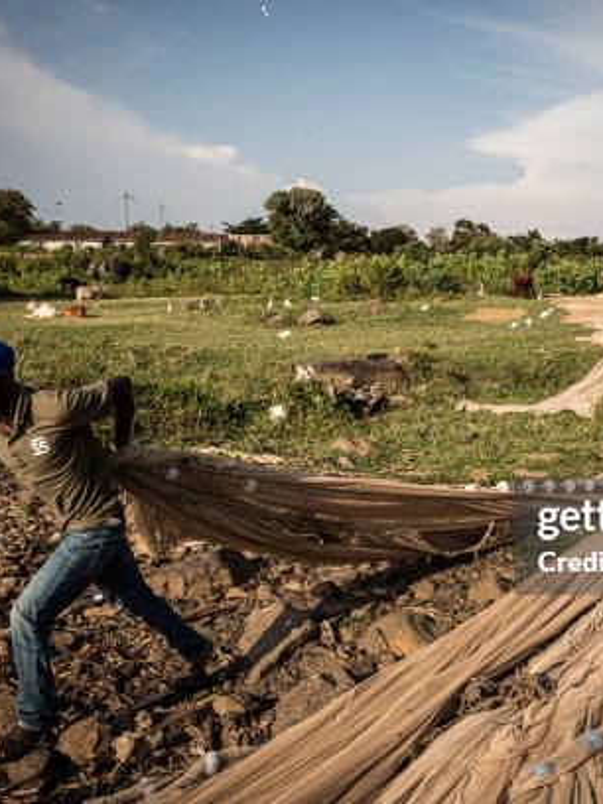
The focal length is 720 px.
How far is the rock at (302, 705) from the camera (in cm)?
321.1
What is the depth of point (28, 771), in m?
2.793
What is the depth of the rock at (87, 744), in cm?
295.9
